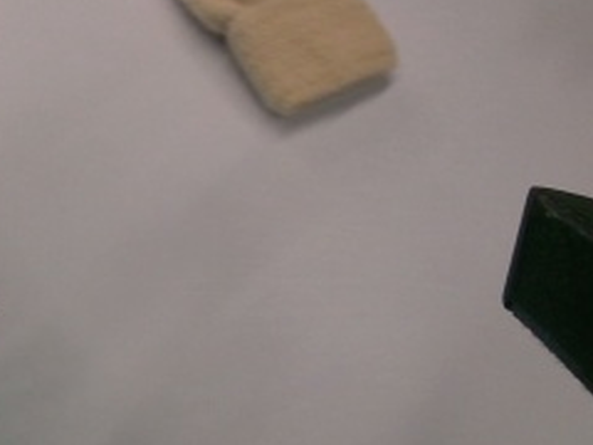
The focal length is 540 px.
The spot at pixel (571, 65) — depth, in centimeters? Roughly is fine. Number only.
30
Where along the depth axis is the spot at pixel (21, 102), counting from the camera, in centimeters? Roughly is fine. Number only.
23
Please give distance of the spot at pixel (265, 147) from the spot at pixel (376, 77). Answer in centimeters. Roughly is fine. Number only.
7
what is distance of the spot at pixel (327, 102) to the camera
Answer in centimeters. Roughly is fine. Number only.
26
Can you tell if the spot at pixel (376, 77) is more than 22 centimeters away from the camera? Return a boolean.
true
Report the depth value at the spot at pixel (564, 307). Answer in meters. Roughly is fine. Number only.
0.08
